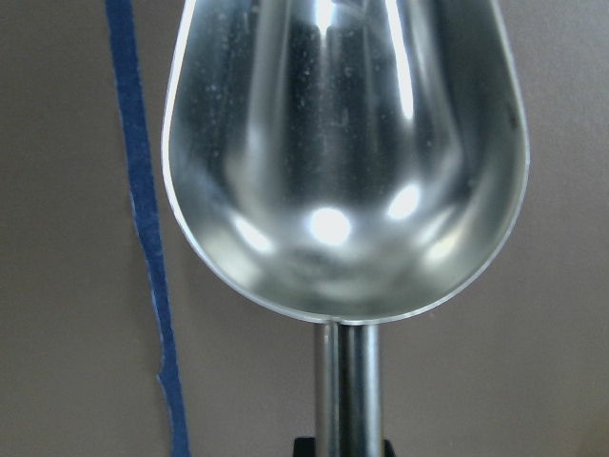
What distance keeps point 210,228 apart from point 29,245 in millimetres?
99

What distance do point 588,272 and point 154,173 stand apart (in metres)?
0.207

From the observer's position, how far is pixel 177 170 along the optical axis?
0.128 m

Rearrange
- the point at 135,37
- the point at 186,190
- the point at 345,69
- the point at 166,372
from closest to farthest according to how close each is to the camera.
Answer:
the point at 186,190 < the point at 345,69 < the point at 135,37 < the point at 166,372

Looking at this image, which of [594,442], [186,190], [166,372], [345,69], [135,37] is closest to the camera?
[186,190]

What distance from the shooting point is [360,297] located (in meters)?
0.120

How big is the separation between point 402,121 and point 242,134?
53mm

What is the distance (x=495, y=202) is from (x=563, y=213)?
8.6 cm

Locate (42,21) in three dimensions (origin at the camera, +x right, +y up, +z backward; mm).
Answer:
(-98, 77, -164)

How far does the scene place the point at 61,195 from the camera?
176mm

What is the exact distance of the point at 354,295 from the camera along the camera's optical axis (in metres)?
0.121

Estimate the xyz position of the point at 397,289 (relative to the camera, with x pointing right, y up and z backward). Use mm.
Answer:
(26, -18, -126)

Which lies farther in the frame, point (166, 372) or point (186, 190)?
point (166, 372)

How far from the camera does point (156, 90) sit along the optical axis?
0.173 metres

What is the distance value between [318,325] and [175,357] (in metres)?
0.108

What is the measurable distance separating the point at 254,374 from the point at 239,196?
0.101 metres

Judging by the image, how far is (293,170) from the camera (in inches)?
5.50

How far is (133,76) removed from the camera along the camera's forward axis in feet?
0.562

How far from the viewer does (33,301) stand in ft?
0.599

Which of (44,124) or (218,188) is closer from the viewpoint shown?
(218,188)

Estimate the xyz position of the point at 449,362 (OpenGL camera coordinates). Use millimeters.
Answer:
(70, -65, -213)

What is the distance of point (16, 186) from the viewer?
173 millimetres

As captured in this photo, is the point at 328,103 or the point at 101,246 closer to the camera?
the point at 328,103
